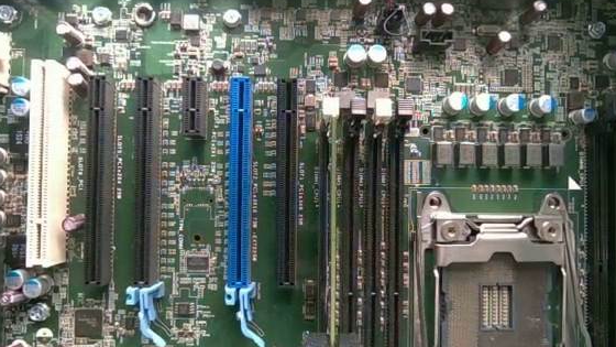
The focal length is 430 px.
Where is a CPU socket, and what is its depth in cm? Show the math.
Location: (504, 295)
Edge pixels: (414, 305), (581, 305)
Span in pixels = 581 - 414 = 167 px
Actual span ~ 7.6 cm
Depth = focal length * actual span / span in pixels = 430 * 7.6 / 167 = 19.6 cm
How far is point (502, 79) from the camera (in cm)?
20.1
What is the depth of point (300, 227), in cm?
19.5
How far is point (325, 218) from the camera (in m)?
0.194
